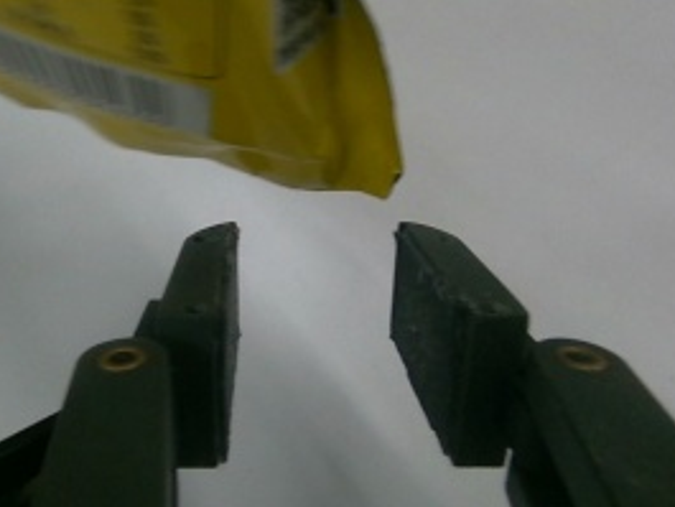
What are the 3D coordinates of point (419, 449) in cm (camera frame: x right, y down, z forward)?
(1.9, 4.7, 13.7)

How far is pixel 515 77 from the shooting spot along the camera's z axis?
0.21m

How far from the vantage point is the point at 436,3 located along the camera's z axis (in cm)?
24.6

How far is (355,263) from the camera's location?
17.0cm

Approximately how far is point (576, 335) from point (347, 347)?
59 mm

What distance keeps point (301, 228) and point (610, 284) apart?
8.9 cm

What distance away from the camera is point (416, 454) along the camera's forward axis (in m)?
0.14

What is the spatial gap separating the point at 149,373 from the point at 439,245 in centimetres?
5.2

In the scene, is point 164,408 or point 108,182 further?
point 108,182

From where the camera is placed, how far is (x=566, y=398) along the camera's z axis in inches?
2.66

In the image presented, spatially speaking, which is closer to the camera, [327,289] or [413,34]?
[327,289]

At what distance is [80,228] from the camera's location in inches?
7.48

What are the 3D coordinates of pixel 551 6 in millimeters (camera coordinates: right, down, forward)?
(87, -101, 235)

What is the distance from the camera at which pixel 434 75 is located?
0.713ft

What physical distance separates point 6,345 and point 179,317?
127 millimetres

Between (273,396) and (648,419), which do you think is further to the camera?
(273,396)

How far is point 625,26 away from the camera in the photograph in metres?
0.22

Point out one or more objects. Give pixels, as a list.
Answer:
- pouch (120, 42)
